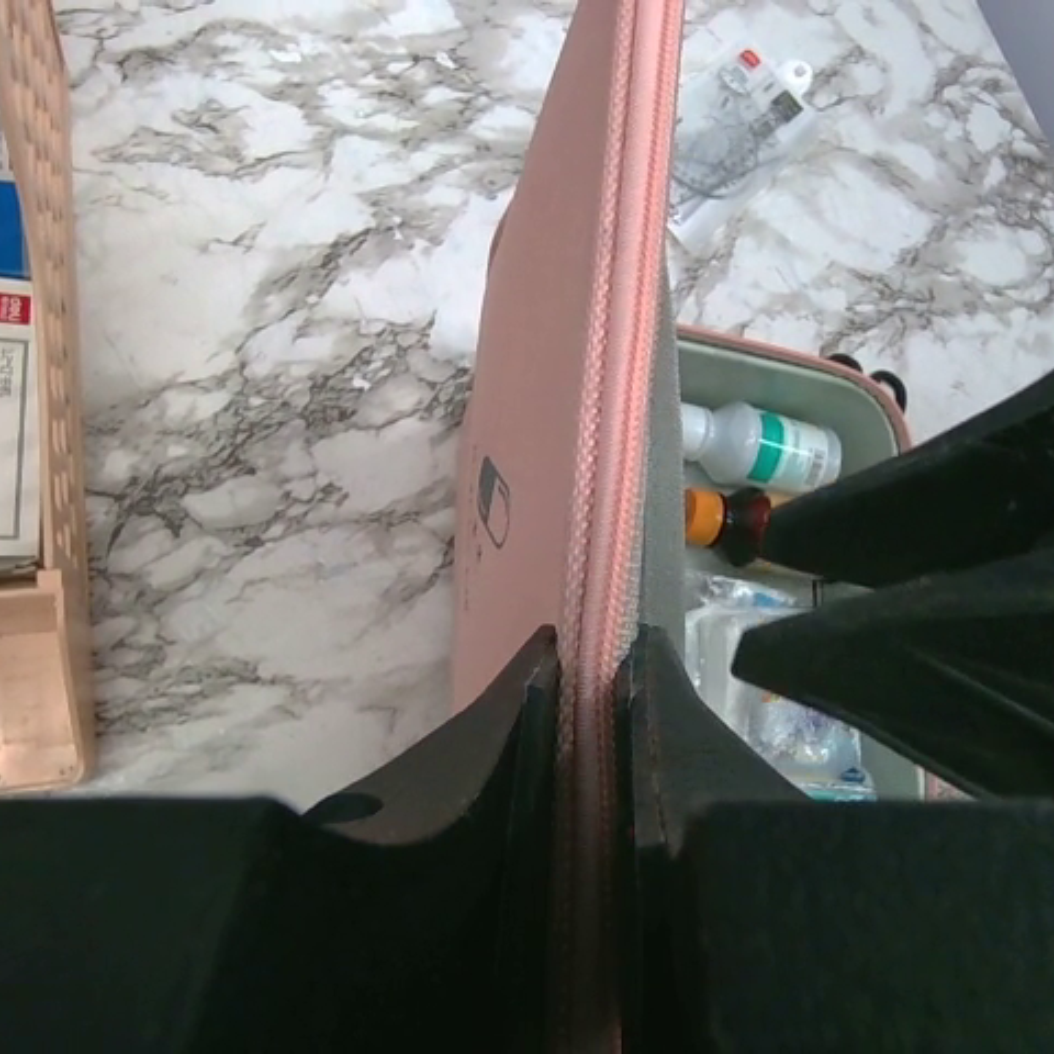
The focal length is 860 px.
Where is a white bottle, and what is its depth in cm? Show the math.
Pixel: (745, 444)
Opposite edges: (755, 483), (764, 411)
Size in pixels = √((764 − 755)² + (483 − 411)²) = 73 px
Real size ≈ 3.9 cm
Depth = focal length × real size ÷ size in pixels = 860 × 3.9 ÷ 73 = 45.9 cm
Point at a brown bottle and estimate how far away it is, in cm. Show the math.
Pixel: (725, 525)
Opposite edges: (729, 497), (729, 561)
Size in pixels = 561 − 497 = 64 px
Real size ≈ 3.4 cm
Depth = focal length × real size ÷ size in pixels = 860 × 3.4 ÷ 64 = 45.7 cm
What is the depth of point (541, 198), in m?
0.181
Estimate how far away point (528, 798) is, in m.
0.089
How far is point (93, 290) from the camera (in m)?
0.375
